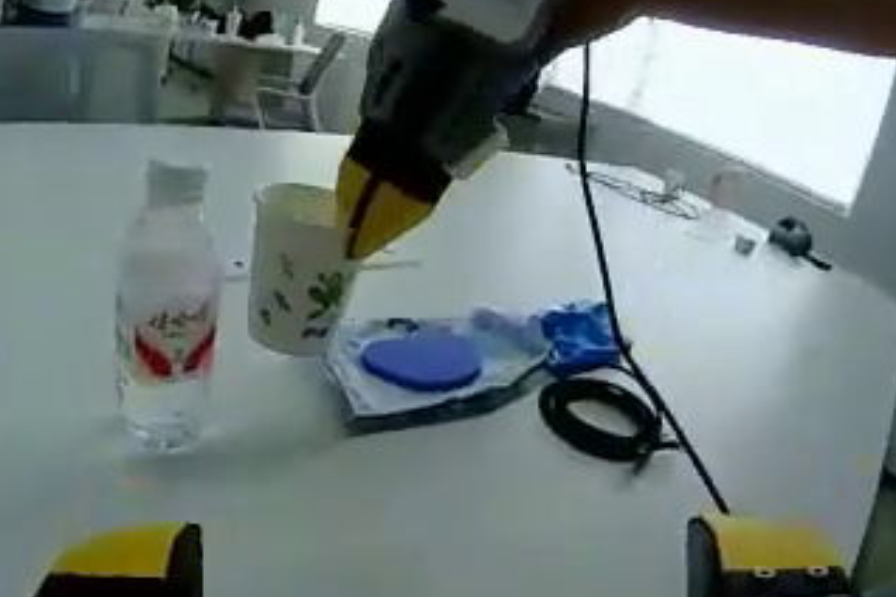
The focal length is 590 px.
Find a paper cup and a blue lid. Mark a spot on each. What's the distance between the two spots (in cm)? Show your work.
Paper cup: pixel (291, 268), depth ≈ 29.5 cm
Blue lid: pixel (421, 359), depth ≈ 48.6 cm
Offset across the image ≈ 9.5 cm
Depth offset = 48.6 - 29.5 = 19.1 cm
Distance = √(offset across the image² + depth offset²) = √(9.5² + 19.1²) = 21.3 cm
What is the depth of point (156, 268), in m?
0.27
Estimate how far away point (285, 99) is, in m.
3.05
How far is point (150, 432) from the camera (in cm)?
30.5
